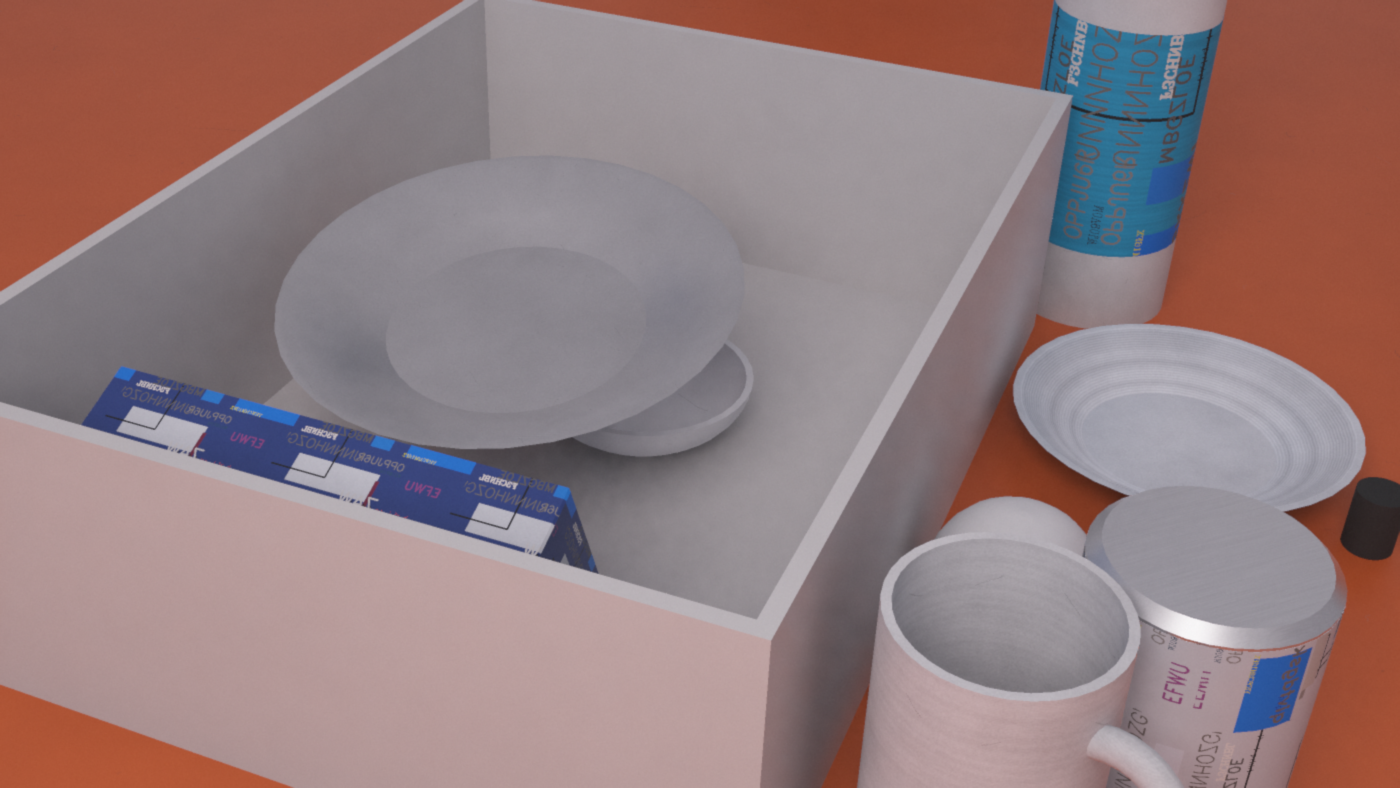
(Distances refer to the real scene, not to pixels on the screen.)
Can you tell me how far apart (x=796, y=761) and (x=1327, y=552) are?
0.167 metres

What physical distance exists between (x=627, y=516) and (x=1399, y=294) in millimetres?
441

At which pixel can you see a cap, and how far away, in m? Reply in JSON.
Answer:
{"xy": [1373, 519], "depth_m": 0.645}

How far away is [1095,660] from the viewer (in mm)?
470

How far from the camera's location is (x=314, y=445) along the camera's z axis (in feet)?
1.747

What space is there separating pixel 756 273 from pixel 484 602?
40.3 cm

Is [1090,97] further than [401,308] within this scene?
Yes

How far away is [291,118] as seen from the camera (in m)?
0.687

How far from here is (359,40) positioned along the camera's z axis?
1089mm

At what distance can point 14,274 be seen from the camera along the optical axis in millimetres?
811

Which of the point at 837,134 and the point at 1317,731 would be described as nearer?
the point at 1317,731

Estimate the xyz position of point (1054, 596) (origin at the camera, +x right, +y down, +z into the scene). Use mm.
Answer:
(103, 59, 477)

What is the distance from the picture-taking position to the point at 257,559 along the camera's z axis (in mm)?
484

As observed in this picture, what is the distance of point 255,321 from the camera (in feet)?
2.283

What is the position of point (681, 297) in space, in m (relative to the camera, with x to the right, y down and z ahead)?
(-0.007, -0.038, 0.653)

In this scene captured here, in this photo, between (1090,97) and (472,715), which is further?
(1090,97)

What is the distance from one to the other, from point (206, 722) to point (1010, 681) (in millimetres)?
258

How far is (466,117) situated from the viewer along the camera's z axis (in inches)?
32.72

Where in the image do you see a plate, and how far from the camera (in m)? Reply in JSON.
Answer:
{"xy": [509, 302], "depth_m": 0.665}
